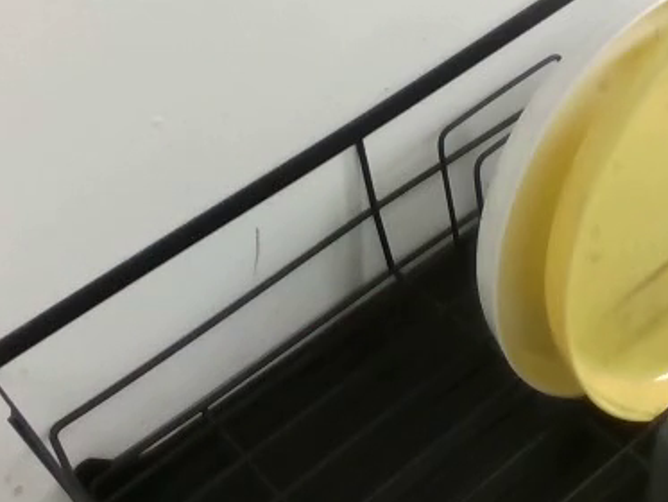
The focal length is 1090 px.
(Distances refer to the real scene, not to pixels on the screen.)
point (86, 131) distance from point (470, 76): 7.5 inches.
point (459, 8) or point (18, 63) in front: Point (18, 63).
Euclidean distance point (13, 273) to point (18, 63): 3.6 inches.
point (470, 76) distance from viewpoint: 20.1 inches.
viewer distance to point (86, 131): 16.2 inches.
